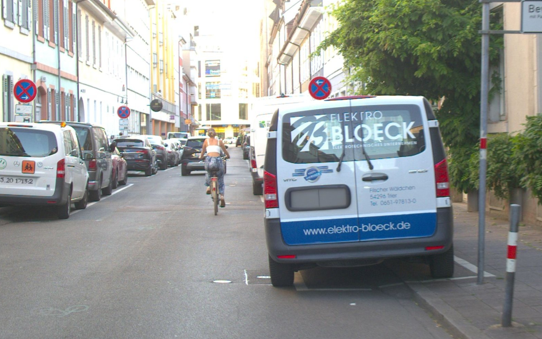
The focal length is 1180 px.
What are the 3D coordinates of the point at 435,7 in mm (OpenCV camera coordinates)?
(2698, -2645, 19334)

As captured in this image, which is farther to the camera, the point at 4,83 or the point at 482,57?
the point at 4,83

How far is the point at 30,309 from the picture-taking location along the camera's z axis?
34.6 ft

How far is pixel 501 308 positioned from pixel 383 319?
1002mm

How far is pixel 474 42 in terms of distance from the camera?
1944 cm

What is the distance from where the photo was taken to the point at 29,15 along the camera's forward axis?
38472 mm

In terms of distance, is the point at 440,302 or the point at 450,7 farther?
the point at 450,7

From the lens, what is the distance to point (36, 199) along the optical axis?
22508 mm

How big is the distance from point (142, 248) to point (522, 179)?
19.4 feet

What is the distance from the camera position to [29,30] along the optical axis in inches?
1524

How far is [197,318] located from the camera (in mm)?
9920

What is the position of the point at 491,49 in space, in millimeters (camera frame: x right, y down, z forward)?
(3702, -1996, 19753)

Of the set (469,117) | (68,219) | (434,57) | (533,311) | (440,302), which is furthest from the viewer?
(68,219)

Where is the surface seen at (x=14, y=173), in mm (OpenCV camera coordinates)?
(-4913, 74, 22531)

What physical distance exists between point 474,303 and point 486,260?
3.25 m

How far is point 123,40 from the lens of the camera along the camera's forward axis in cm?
6858

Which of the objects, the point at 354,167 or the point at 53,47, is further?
the point at 53,47

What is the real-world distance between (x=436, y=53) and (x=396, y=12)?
1.00 metres

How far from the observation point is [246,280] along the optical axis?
42.0ft

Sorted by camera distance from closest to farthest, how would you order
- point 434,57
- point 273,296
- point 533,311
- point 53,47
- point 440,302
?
point 533,311 < point 440,302 < point 273,296 < point 434,57 < point 53,47

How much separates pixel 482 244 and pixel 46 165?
33.3 feet

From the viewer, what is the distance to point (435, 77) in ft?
66.5

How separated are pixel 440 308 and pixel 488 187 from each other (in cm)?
1101
